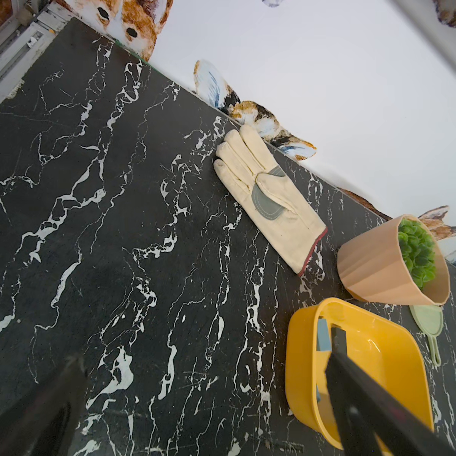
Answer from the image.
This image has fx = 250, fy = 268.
Distance from the jaw tips to the peach plant pot seen at <374, 276> along the approach axis (millimeters)? Answer in JSON.
=> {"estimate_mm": 267}
Distance from the jaw tips to the cream work glove seen at <253, 178> along the approach axis (millimeters)? Answer in JSON.
=> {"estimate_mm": 365}
Distance from the jaw tips to the blue eraser seen at <324, 336> along the approach axis (millimeters)? Answer in JSON.
=> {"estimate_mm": 219}
Sideways, where's the blue eraser seen at <324, 336> compared to the fingertips (millimeters)? Answer in JSON. Use signs: + is left.
=> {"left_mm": -182}
Lateral offset, tool tip to the peach plant pot seen at <374, 276> (millimeters)? Answer in JSON. Positive means left.
=> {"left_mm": -268}
